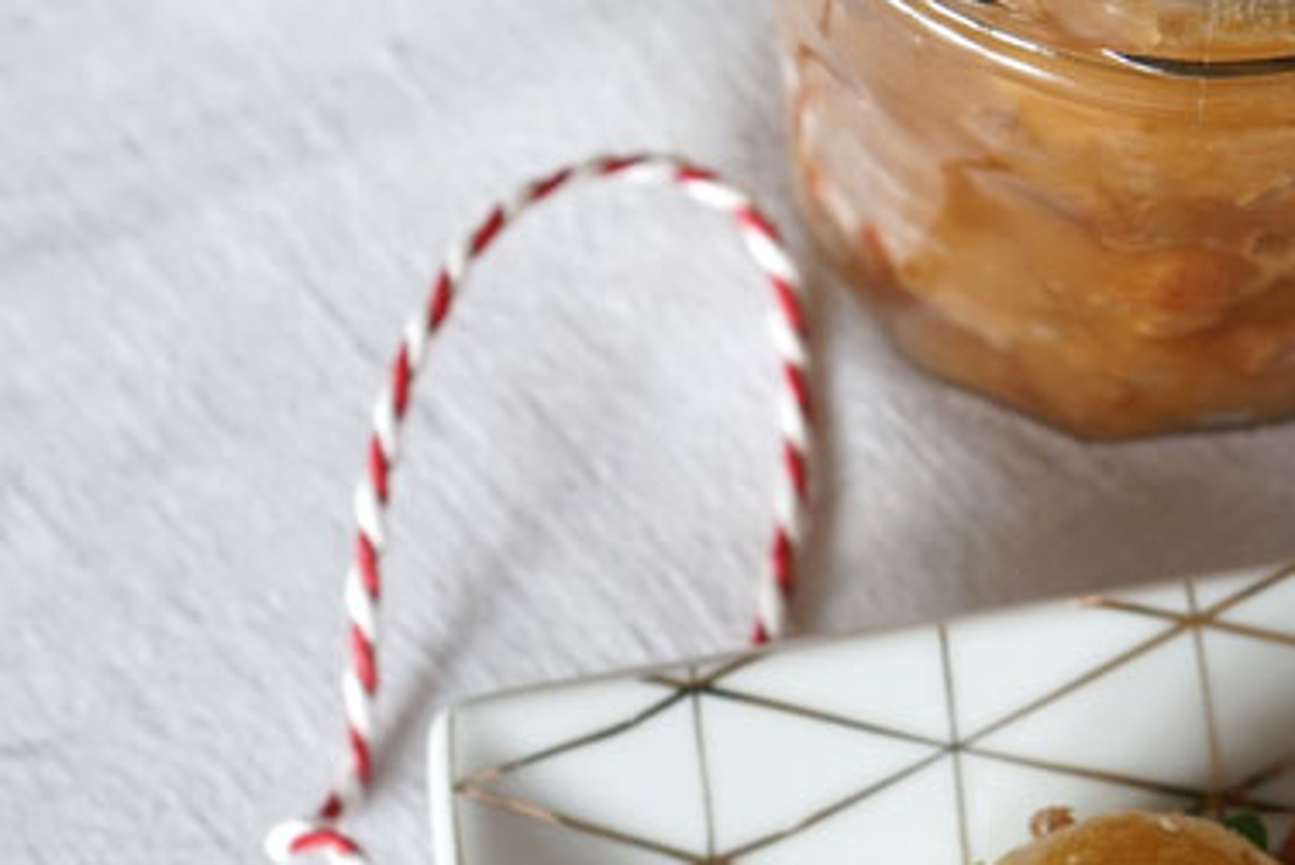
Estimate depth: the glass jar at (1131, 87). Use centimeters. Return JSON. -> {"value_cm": 35.7}
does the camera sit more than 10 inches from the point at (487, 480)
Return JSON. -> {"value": true}
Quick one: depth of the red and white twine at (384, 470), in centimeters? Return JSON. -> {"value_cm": 41.0}
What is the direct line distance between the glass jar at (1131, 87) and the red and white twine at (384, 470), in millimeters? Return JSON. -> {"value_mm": 93}
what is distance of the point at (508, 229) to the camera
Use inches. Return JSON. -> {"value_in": 17.0}
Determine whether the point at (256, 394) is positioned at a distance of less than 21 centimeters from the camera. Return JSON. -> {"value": false}
